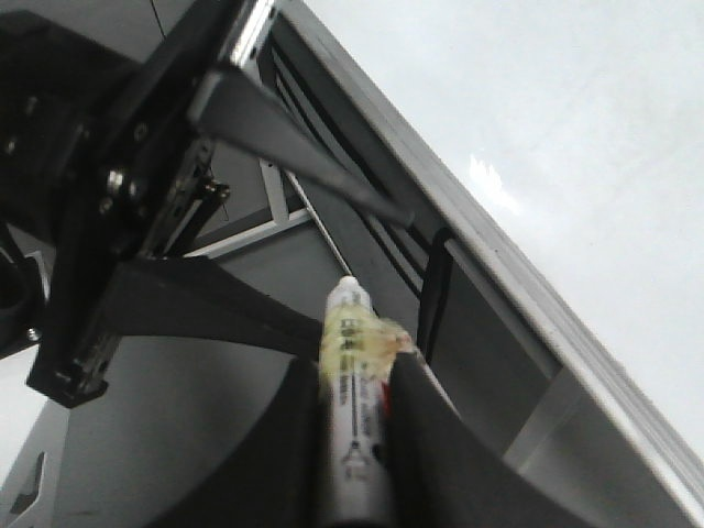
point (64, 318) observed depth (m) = 0.173
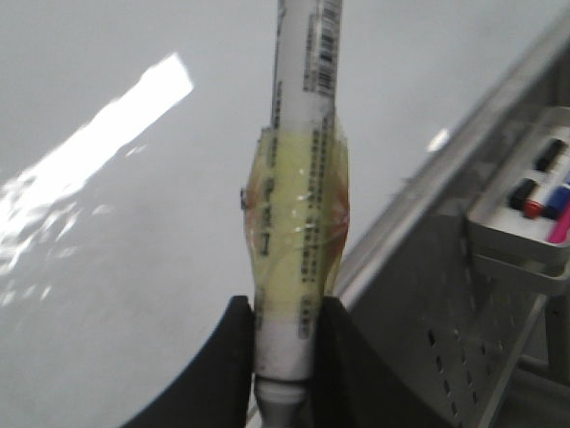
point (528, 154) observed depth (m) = 0.484
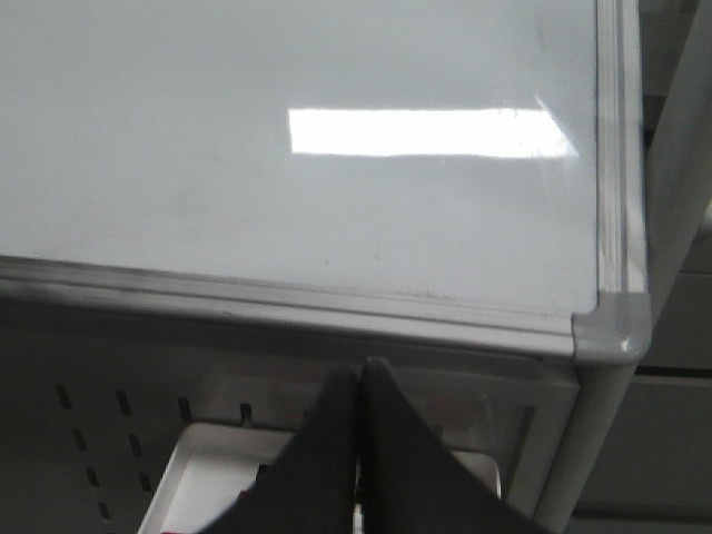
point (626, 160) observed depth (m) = 0.244
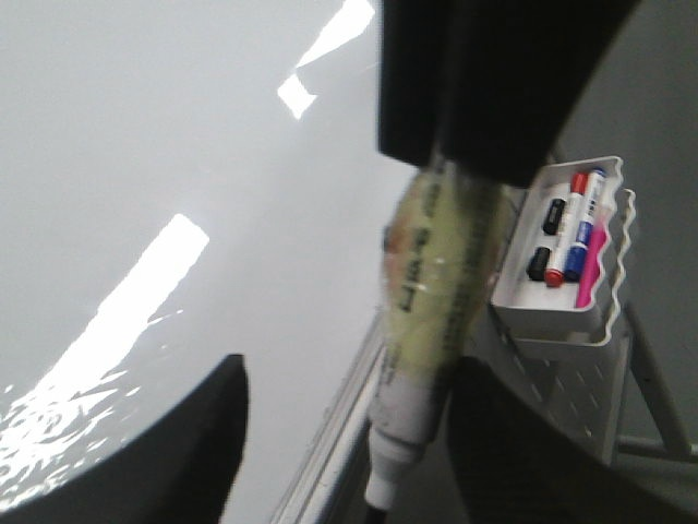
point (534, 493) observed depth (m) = 0.073
